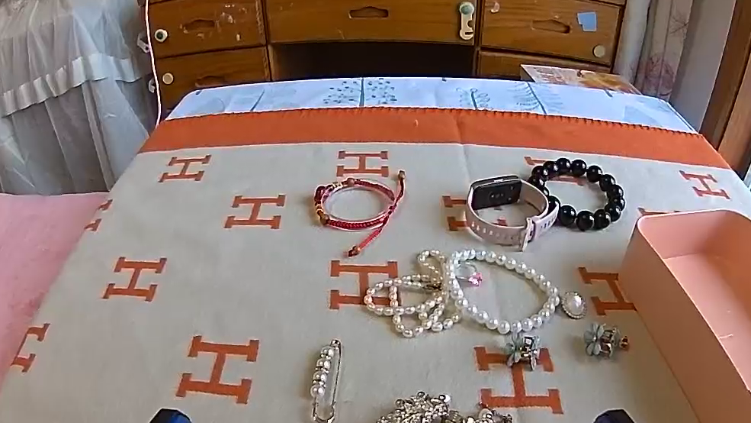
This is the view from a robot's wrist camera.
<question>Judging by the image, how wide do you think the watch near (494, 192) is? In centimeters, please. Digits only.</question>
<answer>6.8</answer>
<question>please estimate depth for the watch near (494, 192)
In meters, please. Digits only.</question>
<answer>0.352</answer>
